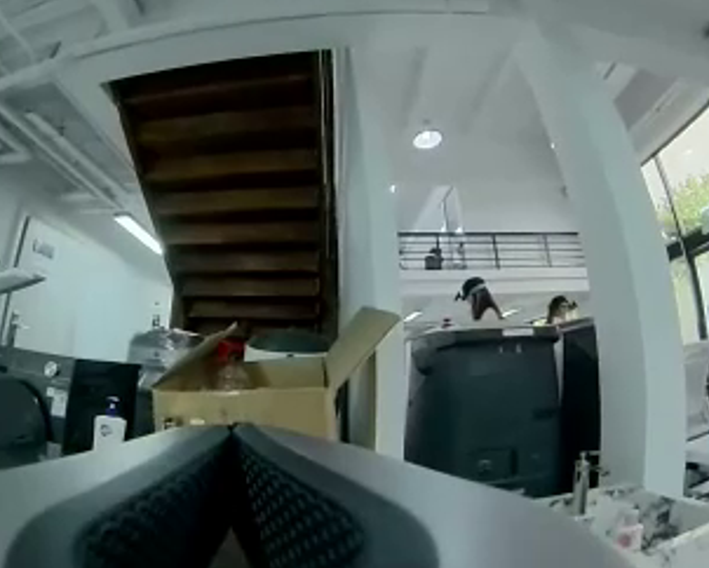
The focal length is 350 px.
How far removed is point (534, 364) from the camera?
1.367 metres

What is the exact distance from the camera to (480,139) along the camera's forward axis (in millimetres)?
6060

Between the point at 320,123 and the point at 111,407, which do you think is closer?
the point at 111,407

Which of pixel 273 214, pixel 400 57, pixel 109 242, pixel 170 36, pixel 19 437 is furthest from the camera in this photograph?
pixel 400 57

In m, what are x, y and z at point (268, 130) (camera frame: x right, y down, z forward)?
(-0.461, -0.897, 1.914)

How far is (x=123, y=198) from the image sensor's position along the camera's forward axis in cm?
264.3

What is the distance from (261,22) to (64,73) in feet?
3.650

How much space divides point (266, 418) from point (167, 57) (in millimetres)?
1686

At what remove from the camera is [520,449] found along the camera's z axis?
49.88 inches

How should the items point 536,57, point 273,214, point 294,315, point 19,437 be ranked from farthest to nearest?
point 294,315 > point 273,214 > point 536,57 > point 19,437

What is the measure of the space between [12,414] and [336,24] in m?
2.213

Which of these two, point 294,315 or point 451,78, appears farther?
point 451,78

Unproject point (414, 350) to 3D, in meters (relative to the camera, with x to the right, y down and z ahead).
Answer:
(0.245, 0.268, 1.488)

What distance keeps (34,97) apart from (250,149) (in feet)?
5.051

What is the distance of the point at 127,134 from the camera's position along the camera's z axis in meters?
1.736

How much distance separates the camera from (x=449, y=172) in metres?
6.925

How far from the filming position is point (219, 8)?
1300 millimetres

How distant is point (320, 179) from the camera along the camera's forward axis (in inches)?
85.49

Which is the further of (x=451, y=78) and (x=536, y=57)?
(x=451, y=78)

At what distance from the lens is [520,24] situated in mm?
1464

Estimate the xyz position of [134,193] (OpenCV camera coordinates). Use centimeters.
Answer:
(-193.5, -82.3, 270.3)

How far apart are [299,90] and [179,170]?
914 mm

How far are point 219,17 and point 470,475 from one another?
2.087 meters
